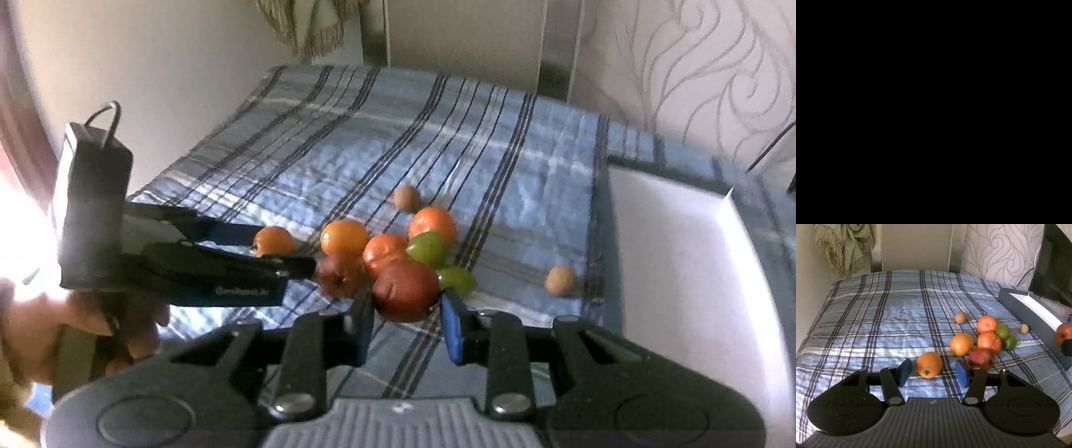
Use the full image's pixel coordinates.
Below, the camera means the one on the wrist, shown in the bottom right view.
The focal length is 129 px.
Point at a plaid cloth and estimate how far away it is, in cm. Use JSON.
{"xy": [882, 320], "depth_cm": 23.4}
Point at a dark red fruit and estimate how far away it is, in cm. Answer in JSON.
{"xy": [981, 359], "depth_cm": 15.1}
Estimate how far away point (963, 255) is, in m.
0.523
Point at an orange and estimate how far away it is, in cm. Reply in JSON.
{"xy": [929, 365], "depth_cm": 14.3}
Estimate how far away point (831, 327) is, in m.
0.206
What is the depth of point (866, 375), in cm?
8.2
